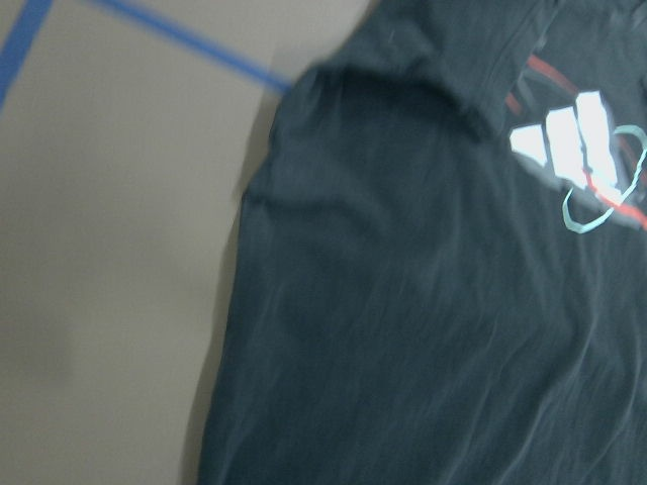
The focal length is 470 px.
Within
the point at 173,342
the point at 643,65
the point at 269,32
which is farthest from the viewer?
the point at 643,65

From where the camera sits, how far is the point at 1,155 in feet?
0.644

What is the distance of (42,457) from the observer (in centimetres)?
18.6

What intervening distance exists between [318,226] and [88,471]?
0.508 ft

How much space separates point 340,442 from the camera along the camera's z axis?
24.7 cm

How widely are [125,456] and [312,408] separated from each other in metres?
0.090

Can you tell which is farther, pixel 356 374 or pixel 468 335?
pixel 468 335

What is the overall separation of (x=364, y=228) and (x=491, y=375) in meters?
0.131

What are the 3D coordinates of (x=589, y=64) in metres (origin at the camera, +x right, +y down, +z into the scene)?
(0.238, -0.162, 0.419)

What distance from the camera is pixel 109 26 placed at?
225 mm

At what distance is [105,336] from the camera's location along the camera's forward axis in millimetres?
204

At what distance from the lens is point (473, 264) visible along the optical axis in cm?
31.1

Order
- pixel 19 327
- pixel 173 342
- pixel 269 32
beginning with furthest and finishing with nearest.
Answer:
pixel 269 32 > pixel 173 342 > pixel 19 327

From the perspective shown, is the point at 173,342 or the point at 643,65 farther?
the point at 643,65

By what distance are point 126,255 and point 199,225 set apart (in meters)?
0.036

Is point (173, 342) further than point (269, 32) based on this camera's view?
No

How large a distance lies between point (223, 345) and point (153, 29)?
6.32 inches

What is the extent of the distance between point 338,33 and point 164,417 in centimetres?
23.7

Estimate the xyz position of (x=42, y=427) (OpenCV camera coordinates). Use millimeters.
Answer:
(-113, 74, 188)

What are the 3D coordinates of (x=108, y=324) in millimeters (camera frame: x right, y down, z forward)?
(-94, 35, 206)

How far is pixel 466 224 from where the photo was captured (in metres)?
0.314

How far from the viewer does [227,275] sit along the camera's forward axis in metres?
0.235

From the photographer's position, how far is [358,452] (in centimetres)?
25.0
